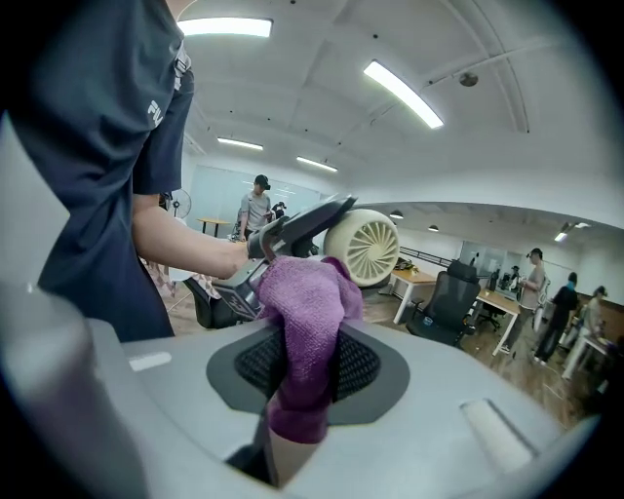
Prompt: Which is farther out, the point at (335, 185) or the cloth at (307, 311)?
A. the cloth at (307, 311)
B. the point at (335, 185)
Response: B.

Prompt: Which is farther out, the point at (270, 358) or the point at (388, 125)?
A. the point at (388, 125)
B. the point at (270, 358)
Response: A.

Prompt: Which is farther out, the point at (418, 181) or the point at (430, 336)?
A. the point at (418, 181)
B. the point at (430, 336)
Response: A.

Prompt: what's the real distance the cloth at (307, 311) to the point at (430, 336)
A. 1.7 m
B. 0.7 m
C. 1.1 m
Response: A.

